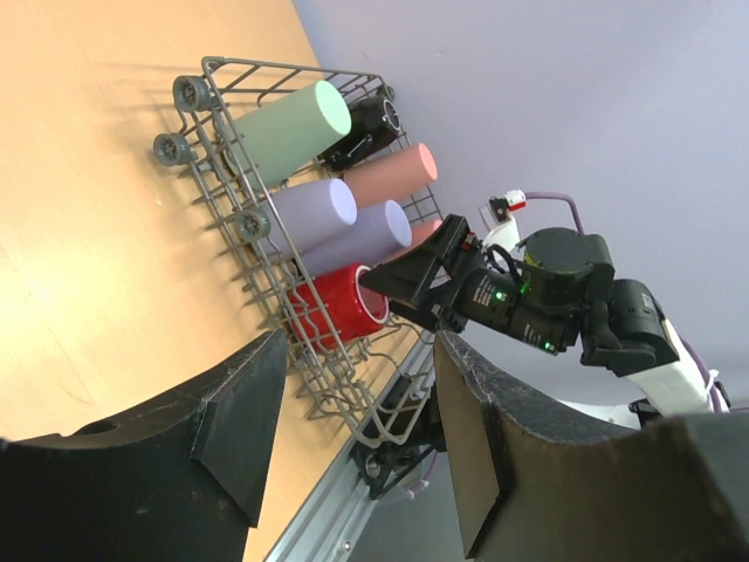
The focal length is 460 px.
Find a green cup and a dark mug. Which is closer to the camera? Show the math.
Green cup: at (287, 131), depth ≈ 47.1 cm
Dark mug: at (376, 122), depth ≈ 64.1 cm
Comparison: 47.1 < 64.1
Closer: green cup
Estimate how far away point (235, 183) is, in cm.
52.4
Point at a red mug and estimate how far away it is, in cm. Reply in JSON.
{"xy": [357, 310], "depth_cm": 48.6}
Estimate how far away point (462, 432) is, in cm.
10.3
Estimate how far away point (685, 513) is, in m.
0.034
